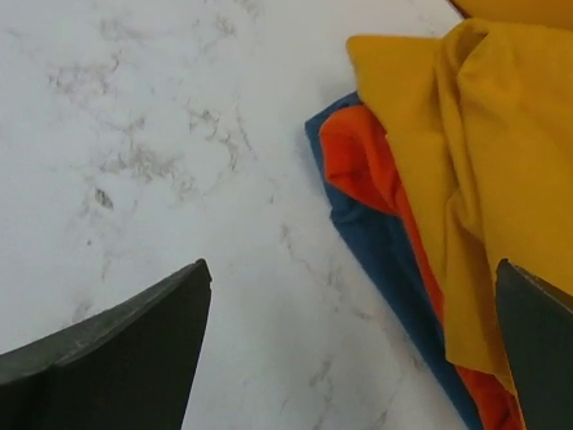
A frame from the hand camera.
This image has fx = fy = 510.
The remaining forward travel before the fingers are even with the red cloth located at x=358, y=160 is 100 millimeters.
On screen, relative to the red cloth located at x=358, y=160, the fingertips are lower.
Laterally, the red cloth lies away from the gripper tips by 3 millimeters right.
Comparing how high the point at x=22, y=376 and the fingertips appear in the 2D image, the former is lower.
